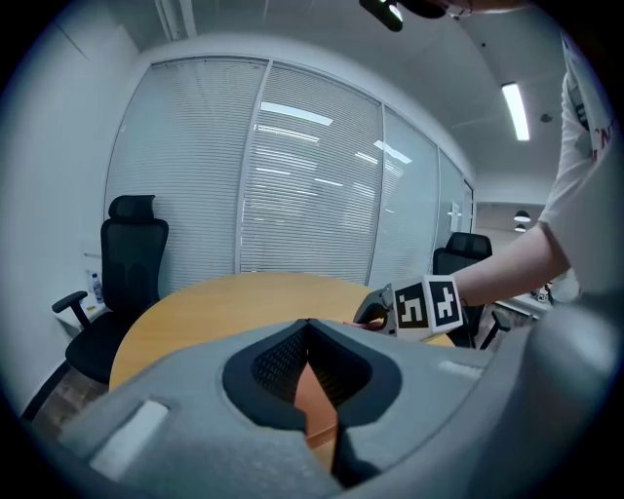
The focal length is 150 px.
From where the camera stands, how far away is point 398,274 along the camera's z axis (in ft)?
4.805

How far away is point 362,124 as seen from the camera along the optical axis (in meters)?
1.053

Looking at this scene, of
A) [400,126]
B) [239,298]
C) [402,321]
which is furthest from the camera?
[400,126]

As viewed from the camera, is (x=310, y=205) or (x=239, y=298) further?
(x=310, y=205)

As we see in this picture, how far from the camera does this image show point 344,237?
1165 millimetres

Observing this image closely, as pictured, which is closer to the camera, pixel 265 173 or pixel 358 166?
pixel 265 173

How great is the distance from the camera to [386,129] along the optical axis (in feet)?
3.761

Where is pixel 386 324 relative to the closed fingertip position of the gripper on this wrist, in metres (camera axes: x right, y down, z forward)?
(0.119, 0.076, 0.106)

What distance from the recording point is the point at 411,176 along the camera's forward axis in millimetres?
1340

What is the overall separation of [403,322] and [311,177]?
1.036m

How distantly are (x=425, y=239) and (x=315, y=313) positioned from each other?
5.912 feet

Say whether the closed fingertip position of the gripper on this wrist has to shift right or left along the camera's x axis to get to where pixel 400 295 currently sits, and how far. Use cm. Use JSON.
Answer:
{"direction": "right", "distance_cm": 11.3}

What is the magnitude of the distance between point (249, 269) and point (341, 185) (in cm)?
92.7

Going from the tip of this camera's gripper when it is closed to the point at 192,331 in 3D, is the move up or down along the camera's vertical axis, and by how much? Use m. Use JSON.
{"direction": "down", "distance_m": 0.172}

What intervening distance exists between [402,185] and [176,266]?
6.772ft

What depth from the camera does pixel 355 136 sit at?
105.3cm

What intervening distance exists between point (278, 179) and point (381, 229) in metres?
0.985

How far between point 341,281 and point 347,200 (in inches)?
25.26

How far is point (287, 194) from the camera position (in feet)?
3.158

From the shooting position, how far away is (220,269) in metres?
0.909

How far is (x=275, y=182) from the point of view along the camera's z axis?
923 mm

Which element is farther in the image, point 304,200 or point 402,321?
point 304,200

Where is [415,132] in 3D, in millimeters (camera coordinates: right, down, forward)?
(1289, -1428, 1298)

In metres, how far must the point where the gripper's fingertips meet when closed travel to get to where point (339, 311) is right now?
0.466

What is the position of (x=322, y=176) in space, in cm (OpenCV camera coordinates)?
(8.3, -52.5, 102.3)

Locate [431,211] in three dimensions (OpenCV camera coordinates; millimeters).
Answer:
(1534, -471, 1541)

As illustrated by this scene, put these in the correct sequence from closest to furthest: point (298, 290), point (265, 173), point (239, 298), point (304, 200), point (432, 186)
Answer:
point (239, 298) → point (298, 290) → point (265, 173) → point (304, 200) → point (432, 186)
